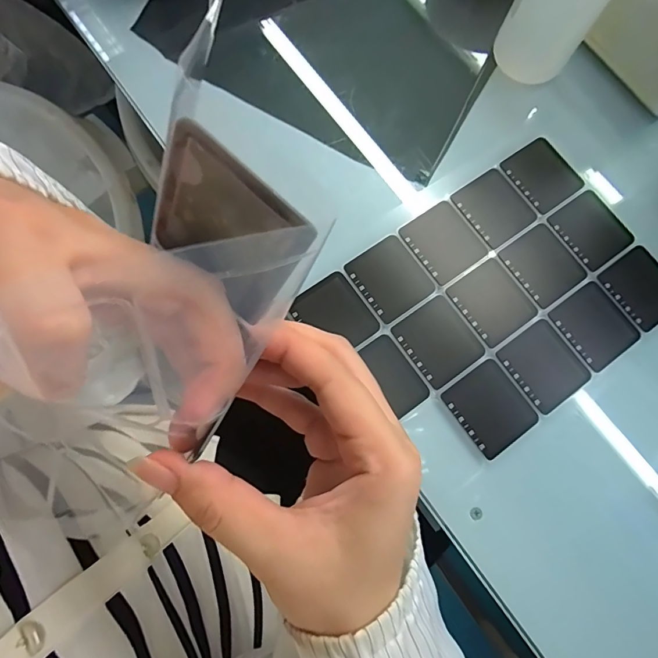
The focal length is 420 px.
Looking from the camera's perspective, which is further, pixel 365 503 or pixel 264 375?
pixel 264 375

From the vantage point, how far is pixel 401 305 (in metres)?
0.314

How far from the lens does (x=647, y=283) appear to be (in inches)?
12.76

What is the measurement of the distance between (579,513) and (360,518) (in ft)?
2.002

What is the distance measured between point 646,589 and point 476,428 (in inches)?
16.16

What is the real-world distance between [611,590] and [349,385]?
58.2 cm

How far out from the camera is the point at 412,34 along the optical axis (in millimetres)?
497

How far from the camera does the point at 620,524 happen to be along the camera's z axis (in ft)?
1.841

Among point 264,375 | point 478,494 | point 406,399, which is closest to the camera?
point 264,375

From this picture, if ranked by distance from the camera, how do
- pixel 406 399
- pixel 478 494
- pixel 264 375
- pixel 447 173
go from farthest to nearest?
pixel 478 494 → pixel 447 173 → pixel 406 399 → pixel 264 375

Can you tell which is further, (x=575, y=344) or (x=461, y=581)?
(x=461, y=581)

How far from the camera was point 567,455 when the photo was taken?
65.7 cm

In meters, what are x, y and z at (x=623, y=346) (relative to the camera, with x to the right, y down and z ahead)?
(0.220, 0.013, 0.313)

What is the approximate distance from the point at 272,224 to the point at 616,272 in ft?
1.040

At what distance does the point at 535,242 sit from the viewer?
0.331 m

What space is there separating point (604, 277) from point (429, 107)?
1.101 feet

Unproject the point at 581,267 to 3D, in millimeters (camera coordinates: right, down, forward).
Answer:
(198, -48, 328)

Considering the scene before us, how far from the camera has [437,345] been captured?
1.010 ft

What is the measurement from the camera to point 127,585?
241 mm

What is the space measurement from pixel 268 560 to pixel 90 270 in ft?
0.362

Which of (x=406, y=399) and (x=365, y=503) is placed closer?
(x=365, y=503)

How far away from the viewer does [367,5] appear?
47.4 cm

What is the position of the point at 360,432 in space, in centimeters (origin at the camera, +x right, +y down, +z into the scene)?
(1.2, 3.8, 15.5)
